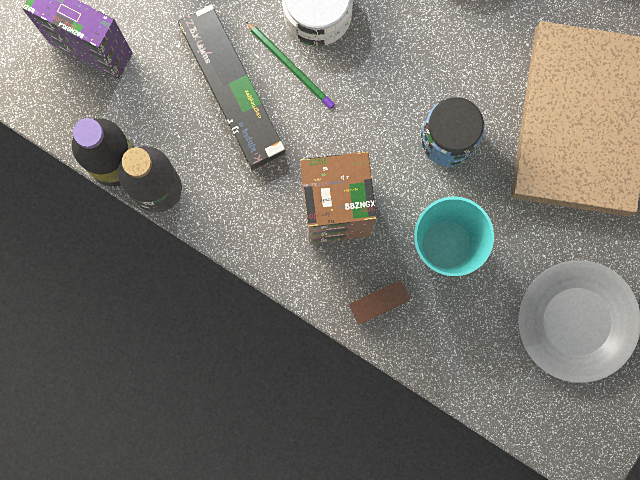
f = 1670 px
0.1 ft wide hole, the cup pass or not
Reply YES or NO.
NO
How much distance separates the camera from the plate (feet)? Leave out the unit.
6.5
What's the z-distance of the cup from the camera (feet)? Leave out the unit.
6.5
